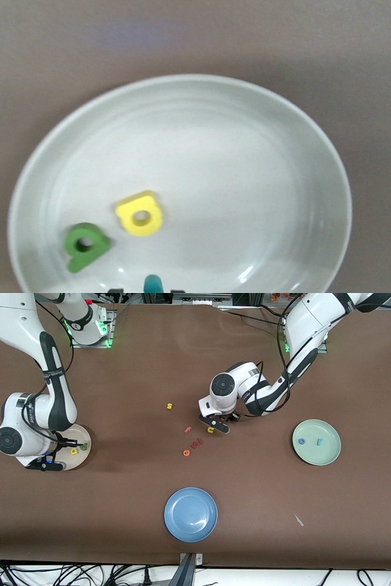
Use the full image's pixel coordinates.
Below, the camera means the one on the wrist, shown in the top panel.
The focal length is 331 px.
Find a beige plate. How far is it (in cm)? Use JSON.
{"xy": [278, 198], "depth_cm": 20.6}
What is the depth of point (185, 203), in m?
0.204
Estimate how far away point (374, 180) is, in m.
0.213
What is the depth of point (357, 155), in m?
0.205
